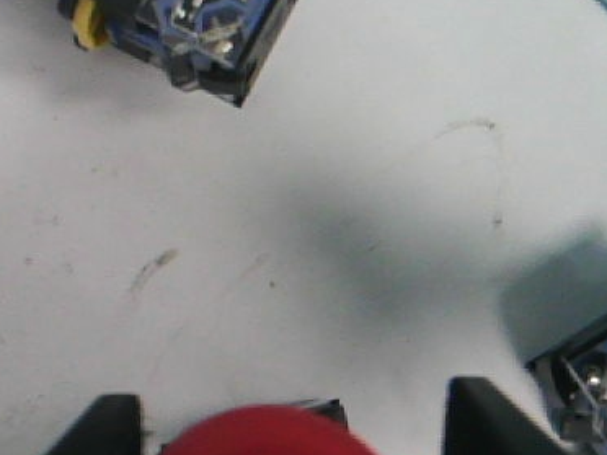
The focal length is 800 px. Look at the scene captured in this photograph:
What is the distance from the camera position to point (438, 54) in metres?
0.198

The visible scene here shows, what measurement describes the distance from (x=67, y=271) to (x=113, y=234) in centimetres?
1.3

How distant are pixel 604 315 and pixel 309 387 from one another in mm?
69

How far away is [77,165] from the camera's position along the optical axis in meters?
0.193

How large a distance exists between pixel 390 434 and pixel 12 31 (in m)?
0.133

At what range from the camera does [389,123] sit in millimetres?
195

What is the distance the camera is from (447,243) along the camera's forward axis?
0.626 feet

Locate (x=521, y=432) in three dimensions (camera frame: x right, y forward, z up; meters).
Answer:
(0.025, 0.094, -0.024)

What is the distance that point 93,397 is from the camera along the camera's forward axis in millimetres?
186

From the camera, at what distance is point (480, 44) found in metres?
0.198

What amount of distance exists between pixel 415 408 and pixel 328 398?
2.0cm

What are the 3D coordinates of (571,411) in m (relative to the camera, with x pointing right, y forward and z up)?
(0.056, 0.169, -0.038)

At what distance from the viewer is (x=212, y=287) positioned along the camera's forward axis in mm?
190

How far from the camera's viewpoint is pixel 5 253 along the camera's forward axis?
190 mm

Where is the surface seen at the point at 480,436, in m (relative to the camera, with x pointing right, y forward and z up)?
(0.021, 0.098, -0.025)

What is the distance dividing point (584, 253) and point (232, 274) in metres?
0.084

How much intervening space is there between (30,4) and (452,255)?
0.121 meters

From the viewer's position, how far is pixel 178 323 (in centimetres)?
18.9
